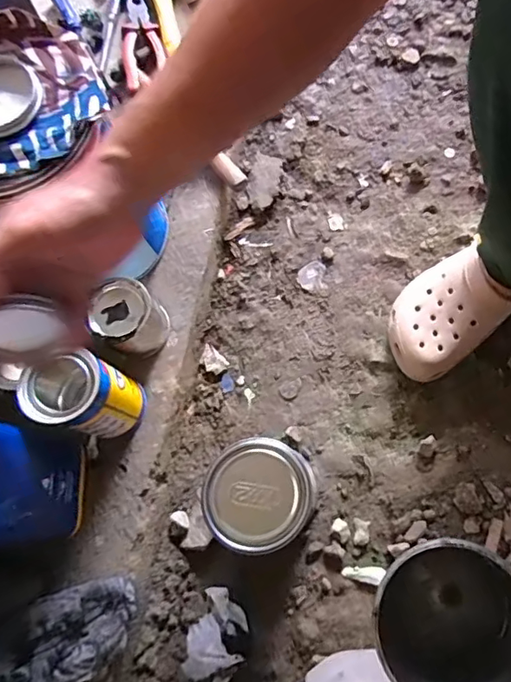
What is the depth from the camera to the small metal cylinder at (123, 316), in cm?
59.2
